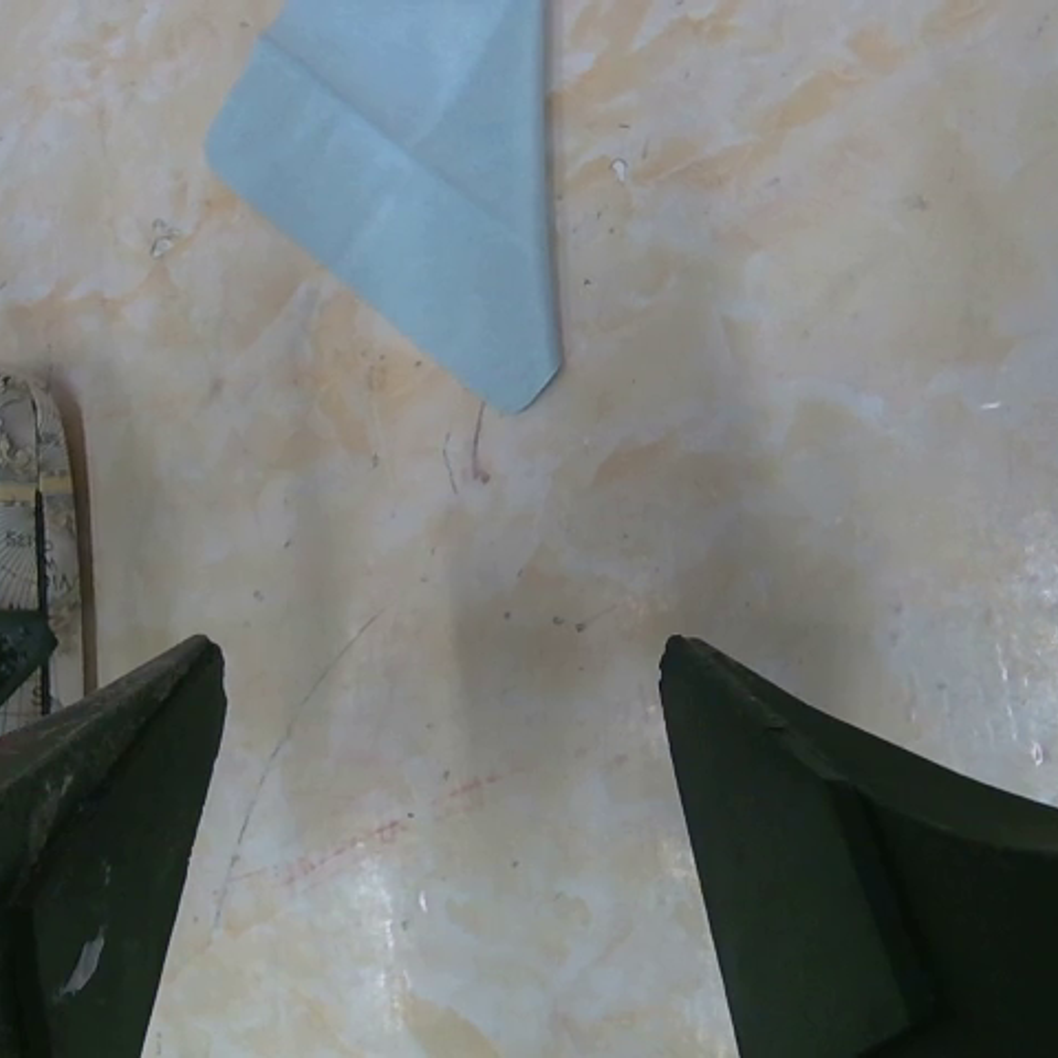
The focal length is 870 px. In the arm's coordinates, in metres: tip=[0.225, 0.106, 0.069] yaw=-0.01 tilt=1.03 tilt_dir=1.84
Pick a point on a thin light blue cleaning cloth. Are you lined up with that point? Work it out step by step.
Thin light blue cleaning cloth: at (378, 131)
Spot straight below the gripper: (555, 646)
Gap right in the picture ≈ -0.046 m
Gap up in the picture ≈ 0.136 m
Picture right, in the arm's axes = (cos(yaw), sin(yaw)) = (cos(-0.01), sin(-0.01)) = (1.000, -0.010)
Picture up, in the arm's axes = (-sin(yaw), cos(yaw)) = (0.010, 1.000)
Move = gap right · picture right + gap up · picture up = -0.046 · (1.000, -0.010) + 0.136 · (0.010, 1.000) = (-0.045, 0.136) m
New position = tip + move = (0.225, 0.106) + (-0.045, 0.136) = (0.180, 0.242) m
Distance to move = √((-0.045)² + 0.136²) = 0.143 m
Lined up (within 0.02 m)? 0.143 ≥ 0.02, so no
